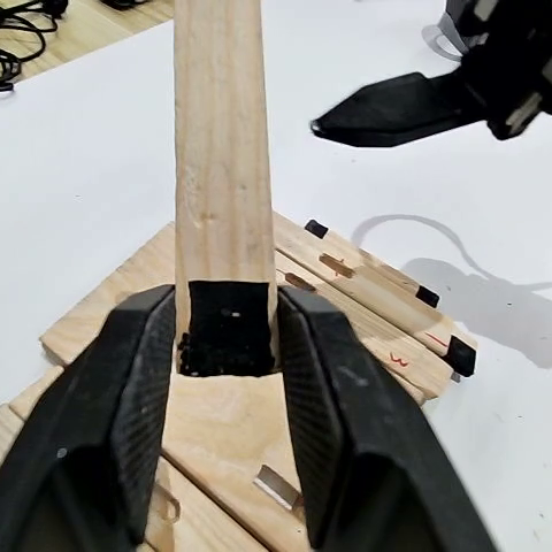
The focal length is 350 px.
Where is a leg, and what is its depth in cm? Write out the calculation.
Pixel: (220, 148)
Endpoints: (176, 188), (270, 187)
Apparent size = sqrt((270 - 176)^2 + (188 - 187)^2) = 94 px
Physical size: about 2.8 cm
Distance from the camera = focal length * physical size / apparent size = 350 * 2.8 / 94 = 10.4 cm
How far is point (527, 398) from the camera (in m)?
0.279
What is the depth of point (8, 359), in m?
0.254
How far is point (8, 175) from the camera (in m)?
0.335
